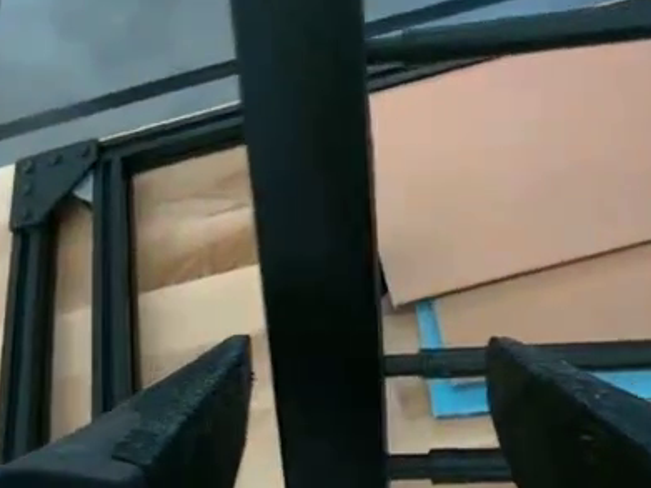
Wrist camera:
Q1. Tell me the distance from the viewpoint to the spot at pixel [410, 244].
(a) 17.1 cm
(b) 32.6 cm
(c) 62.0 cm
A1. b

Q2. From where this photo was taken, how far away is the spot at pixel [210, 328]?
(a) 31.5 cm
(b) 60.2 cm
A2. a

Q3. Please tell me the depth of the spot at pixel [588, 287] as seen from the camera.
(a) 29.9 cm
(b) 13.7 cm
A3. a

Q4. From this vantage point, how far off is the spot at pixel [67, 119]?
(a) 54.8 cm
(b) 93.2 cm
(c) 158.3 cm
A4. c

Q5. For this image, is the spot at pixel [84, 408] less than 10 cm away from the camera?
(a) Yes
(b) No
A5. b

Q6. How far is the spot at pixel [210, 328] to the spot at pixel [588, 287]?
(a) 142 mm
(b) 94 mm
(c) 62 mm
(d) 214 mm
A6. d

